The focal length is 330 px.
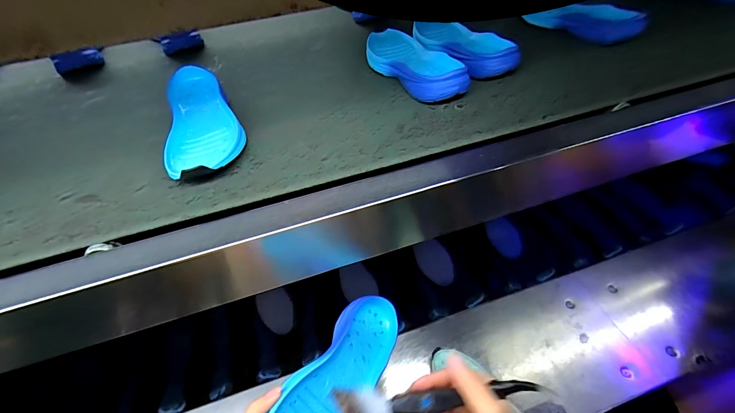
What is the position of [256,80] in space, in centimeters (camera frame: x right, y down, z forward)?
(-19.3, -22.0, 57.4)

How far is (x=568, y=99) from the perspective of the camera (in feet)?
1.51

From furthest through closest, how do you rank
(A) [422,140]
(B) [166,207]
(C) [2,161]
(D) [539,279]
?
1. (D) [539,279]
2. (C) [2,161]
3. (A) [422,140]
4. (B) [166,207]

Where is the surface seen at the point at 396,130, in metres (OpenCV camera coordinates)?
(0.039, -0.102, 0.442)

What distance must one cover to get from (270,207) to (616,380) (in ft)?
2.27

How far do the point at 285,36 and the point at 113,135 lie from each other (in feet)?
1.25

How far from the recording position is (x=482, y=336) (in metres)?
0.66

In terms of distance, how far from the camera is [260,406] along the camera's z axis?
1.050ft

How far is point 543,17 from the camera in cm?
65.4

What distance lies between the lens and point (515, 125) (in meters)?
0.43

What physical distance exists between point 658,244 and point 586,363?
15.71 inches

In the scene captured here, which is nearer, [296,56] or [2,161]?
[2,161]

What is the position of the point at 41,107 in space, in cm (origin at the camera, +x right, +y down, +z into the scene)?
(-54.1, -16.4, 54.6)

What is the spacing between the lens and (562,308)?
0.69 m

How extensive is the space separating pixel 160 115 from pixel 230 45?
0.25 metres

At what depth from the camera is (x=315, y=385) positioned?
0.37 metres

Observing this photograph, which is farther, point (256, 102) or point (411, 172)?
point (256, 102)

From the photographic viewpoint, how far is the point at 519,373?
1.997ft

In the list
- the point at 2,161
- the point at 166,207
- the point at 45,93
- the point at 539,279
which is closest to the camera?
the point at 166,207

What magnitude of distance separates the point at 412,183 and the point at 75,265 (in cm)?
34.6

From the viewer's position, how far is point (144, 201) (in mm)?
379

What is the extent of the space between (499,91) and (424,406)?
1.389 ft

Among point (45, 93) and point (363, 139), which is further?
point (45, 93)
